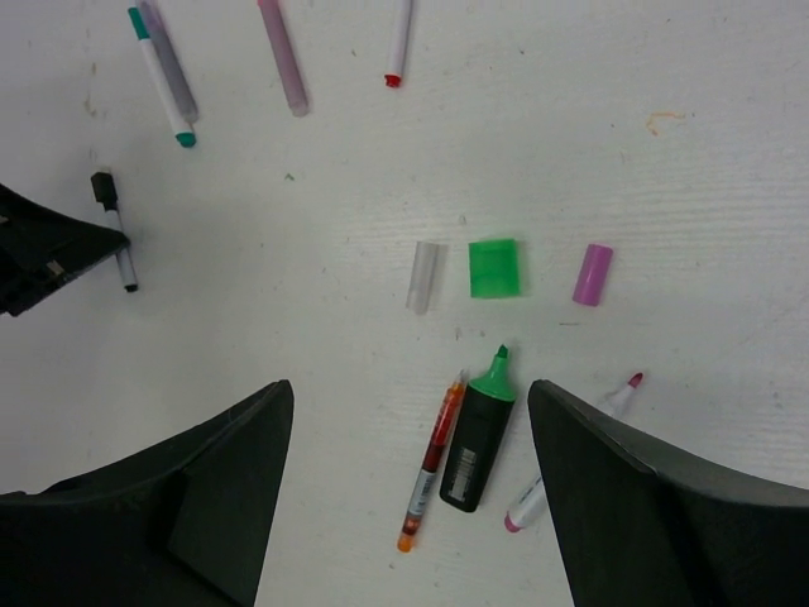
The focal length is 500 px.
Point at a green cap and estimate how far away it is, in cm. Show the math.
Pixel: (493, 258)
Endpoints: (493, 241), (495, 298)
Apparent size = √((495 - 493)² + (298 - 241)²) = 57 px
Actual size ≈ 3.0 cm
Depth = focal length × actual size / apparent size = 500 × 3.0 / 57 = 26.3 cm
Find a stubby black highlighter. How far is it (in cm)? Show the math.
Pixel: (489, 397)
Endpoints: (454, 505), (506, 348)
Apparent size = √((506 - 454)² + (505 - 348)²) = 165 px
Actual size ≈ 9.7 cm
Depth = focal length × actual size / apparent size = 500 × 9.7 / 165 = 29.4 cm
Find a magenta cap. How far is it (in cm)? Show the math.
Pixel: (597, 262)
Endpoints: (584, 303), (601, 245)
Apparent size = √((601 - 584)² + (303 - 245)²) = 60 px
Actual size ≈ 3.0 cm
Depth = focal length × actual size / apparent size = 500 × 3.0 / 60 = 25.0 cm
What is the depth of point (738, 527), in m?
0.06
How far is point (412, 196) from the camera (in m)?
0.30
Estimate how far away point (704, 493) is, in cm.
6.7
